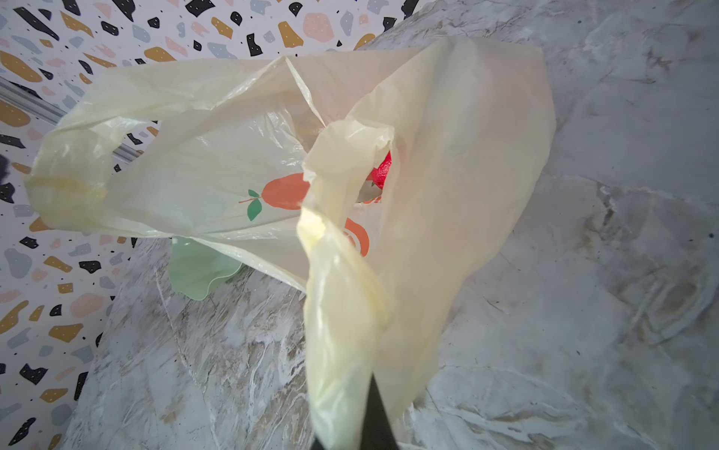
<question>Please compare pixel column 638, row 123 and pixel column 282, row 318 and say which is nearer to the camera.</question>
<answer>Of pixel column 638, row 123 and pixel column 282, row 318, nearest the camera position is pixel column 638, row 123.</answer>
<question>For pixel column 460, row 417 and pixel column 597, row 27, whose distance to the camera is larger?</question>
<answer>Comparing how far pixel column 460, row 417 and pixel column 597, row 27 are from the camera, the farther is pixel column 597, row 27.</answer>
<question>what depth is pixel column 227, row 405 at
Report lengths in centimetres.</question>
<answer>From where the picture was taken, pixel column 227, row 405 is about 35.2 centimetres away.</answer>
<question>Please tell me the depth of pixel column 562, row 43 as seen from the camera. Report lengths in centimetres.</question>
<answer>In camera coordinates, pixel column 562, row 43 has a depth of 30.5 centimetres.</answer>
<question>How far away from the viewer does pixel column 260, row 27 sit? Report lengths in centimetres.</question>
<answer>Seen from the camera, pixel column 260, row 27 lies at a depth of 51.3 centimetres.</answer>
